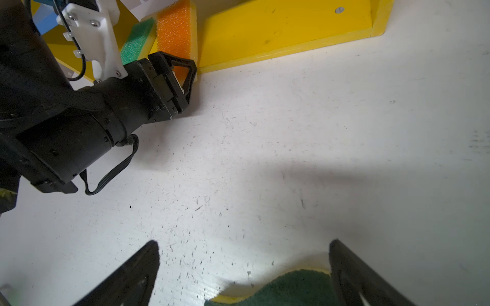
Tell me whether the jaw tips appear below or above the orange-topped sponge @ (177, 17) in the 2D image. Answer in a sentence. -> In the 2D image, the jaw tips are below the orange-topped sponge @ (177, 17).
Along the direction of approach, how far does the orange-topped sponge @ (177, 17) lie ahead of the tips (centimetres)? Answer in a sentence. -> Moving straight along its axis, the tool tip reaches the level of the orange-topped sponge @ (177, 17) after 26.7 centimetres.
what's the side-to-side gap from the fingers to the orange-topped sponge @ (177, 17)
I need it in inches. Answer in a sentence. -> The lateral move that lines the hand up with the orange-topped sponge @ (177, 17) is 4.0 inches to the left.
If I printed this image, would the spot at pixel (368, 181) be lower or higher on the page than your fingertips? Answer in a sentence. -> In the image, the spot at pixel (368, 181) appears higher than the fingertips.
